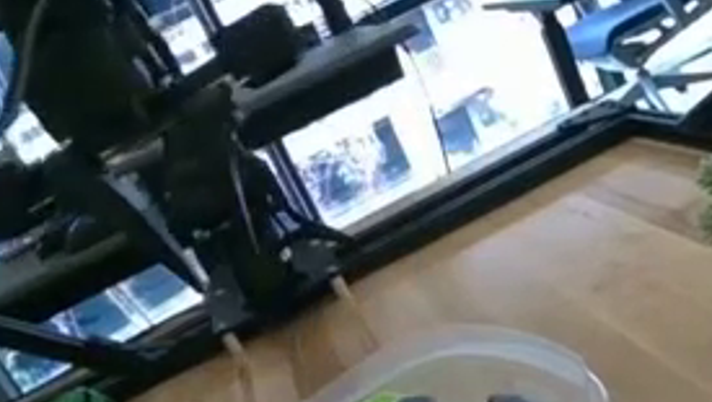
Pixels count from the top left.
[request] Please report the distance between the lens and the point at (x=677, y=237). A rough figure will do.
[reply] Approximately 56 centimeters
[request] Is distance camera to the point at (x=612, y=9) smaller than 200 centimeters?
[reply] No
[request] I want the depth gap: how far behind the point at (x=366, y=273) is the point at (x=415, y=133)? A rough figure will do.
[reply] Approximately 273 centimeters
